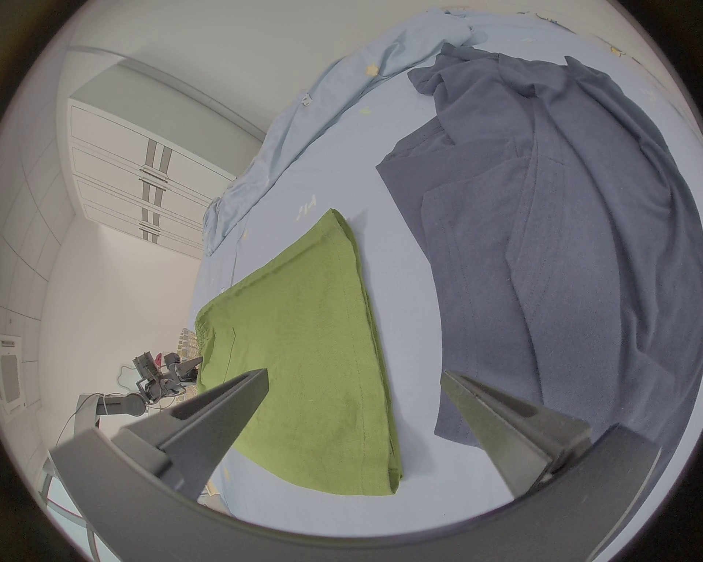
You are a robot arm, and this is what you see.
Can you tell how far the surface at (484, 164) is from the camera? Maybe 11.8 centimeters.
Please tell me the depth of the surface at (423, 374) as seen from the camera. It's roughly 12.2 centimeters from the lens.
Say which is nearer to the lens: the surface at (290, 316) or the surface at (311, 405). That would be the surface at (311, 405).
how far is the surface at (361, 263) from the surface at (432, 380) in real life 12.2 centimeters or so.
